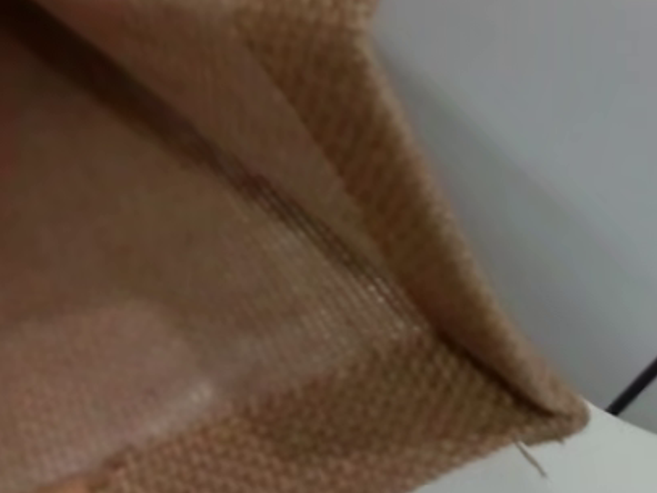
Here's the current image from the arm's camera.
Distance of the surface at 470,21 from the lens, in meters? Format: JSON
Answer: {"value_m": 0.308}
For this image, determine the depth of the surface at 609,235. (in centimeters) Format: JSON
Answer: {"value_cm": 29.8}
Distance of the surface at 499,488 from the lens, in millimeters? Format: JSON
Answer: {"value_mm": 240}
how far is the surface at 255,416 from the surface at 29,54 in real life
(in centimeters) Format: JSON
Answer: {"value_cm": 14.0}
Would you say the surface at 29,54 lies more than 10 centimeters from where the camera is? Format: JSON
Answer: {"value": true}
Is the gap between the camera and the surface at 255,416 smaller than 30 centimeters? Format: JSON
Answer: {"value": true}
